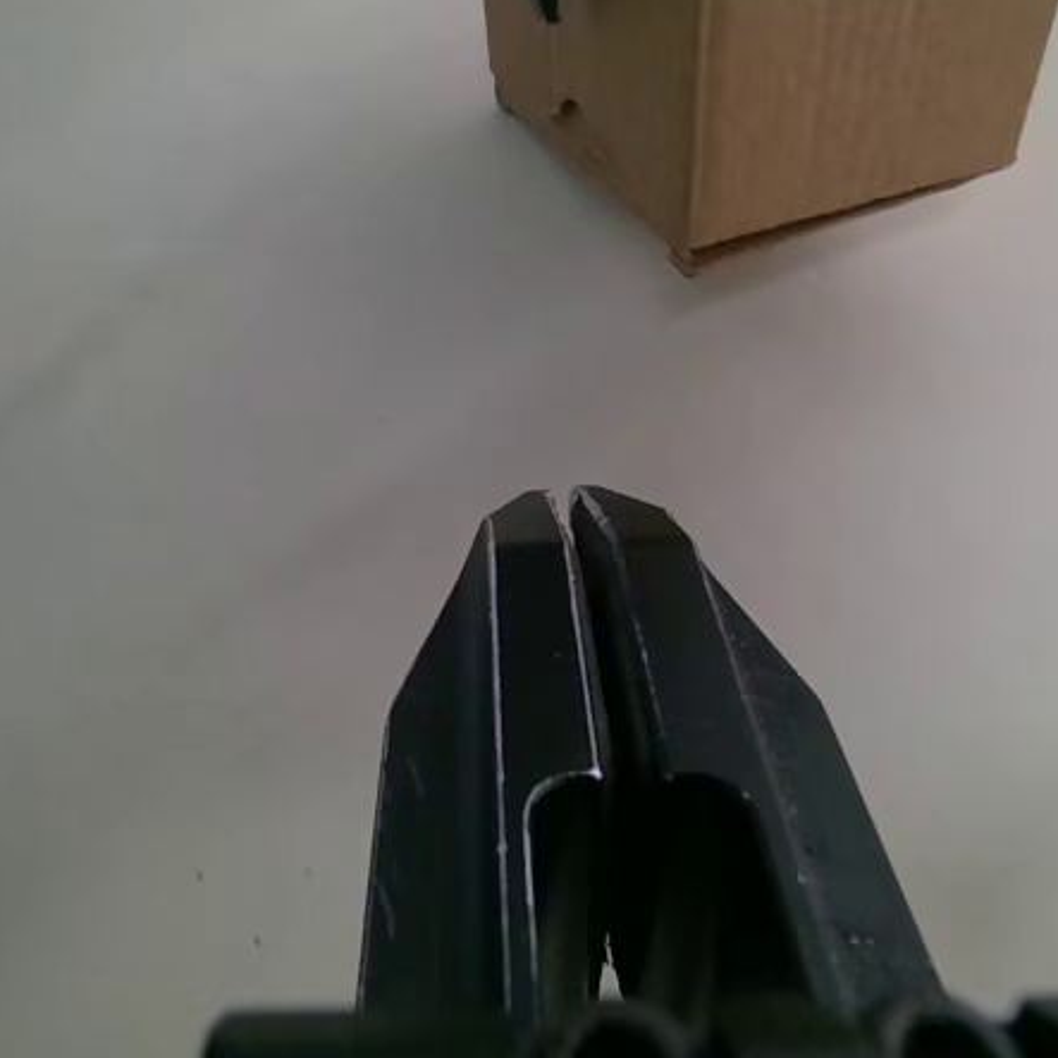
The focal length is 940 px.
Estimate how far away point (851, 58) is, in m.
0.17
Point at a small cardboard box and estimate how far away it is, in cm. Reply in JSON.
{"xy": [755, 72], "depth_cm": 16.5}
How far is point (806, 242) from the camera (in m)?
0.20
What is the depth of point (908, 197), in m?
0.20
